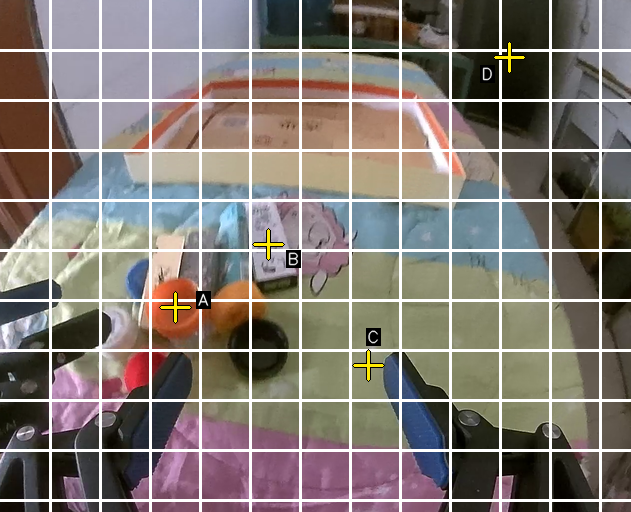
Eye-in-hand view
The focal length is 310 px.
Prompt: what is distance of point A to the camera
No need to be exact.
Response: 14 centimetres

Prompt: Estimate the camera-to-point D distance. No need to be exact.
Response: 144 centimetres

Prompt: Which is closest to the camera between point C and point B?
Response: point C

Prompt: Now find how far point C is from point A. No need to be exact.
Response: 10 centimetres

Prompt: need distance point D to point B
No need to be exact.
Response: 229 centimetres

